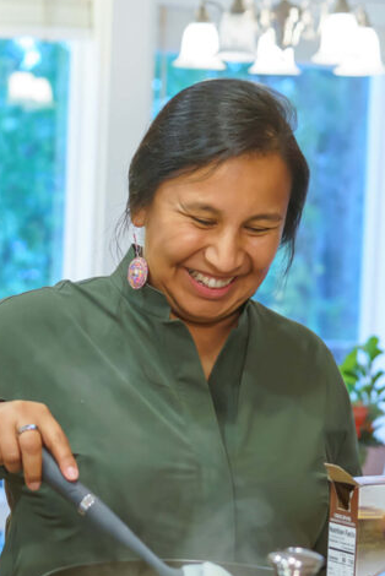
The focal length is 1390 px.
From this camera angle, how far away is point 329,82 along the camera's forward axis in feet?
19.1

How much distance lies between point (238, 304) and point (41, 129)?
12.4 ft

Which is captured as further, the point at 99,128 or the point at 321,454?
the point at 99,128

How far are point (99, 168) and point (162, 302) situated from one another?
3624 mm

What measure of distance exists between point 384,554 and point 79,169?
4131mm

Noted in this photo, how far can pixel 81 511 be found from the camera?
1183 millimetres

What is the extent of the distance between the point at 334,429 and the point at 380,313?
412 cm

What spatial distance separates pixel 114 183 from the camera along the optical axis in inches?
206

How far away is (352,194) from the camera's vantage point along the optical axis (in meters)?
5.88

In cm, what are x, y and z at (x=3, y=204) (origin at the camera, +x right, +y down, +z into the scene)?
(-73, -32, 535)

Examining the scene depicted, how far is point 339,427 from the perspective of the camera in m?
1.74

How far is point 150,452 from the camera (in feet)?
5.11

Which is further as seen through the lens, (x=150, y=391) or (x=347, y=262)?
(x=347, y=262)

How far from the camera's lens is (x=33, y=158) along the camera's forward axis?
17.5ft

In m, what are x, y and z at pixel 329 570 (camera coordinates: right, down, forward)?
(0.13, 0.27, 1.34)

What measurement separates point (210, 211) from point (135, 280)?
0.48ft

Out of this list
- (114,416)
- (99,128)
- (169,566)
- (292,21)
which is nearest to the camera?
(169,566)

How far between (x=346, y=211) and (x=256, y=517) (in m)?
4.37

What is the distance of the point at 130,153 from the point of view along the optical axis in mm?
5245

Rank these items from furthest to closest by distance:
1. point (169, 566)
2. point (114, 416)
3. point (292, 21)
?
point (292, 21) → point (114, 416) → point (169, 566)

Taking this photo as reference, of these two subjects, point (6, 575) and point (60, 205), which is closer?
point (6, 575)

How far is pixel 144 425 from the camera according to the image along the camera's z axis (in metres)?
1.58

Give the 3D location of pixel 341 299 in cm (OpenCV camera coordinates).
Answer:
(63, 5, 592)
